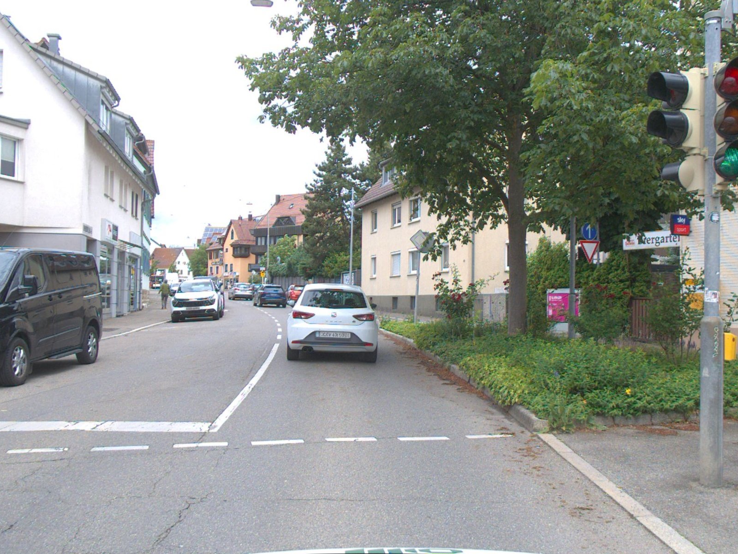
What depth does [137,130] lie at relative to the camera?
117ft

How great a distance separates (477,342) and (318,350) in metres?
2.90

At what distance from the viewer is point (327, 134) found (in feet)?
44.3

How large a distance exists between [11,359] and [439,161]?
893 cm

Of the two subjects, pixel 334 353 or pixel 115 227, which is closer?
pixel 334 353

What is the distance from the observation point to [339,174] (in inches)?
2292

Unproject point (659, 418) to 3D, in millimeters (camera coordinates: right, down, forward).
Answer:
(3174, 1475, 8156)

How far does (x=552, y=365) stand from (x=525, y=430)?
112 centimetres

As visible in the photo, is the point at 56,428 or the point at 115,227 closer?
the point at 56,428

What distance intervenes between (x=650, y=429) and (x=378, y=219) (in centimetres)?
4112

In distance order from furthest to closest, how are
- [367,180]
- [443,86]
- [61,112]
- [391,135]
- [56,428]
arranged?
[367,180] → [61,112] → [391,135] → [443,86] → [56,428]

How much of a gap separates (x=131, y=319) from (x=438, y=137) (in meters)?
20.5

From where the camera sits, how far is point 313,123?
612 inches

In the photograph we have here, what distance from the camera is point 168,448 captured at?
6486mm

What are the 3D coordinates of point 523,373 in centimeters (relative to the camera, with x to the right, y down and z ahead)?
(186, 110, 897)

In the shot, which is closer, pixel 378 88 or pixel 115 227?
pixel 378 88

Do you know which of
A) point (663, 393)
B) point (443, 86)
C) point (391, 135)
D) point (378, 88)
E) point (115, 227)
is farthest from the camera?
point (115, 227)

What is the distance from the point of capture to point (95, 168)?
26.2 metres

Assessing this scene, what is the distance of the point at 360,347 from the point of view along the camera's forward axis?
43.7ft

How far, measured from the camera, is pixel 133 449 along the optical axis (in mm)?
6501

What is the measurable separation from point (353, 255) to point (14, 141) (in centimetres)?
3516

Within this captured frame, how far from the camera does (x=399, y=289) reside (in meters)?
44.3

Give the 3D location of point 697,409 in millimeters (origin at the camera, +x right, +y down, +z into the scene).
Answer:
(3690, 1417, 8388)
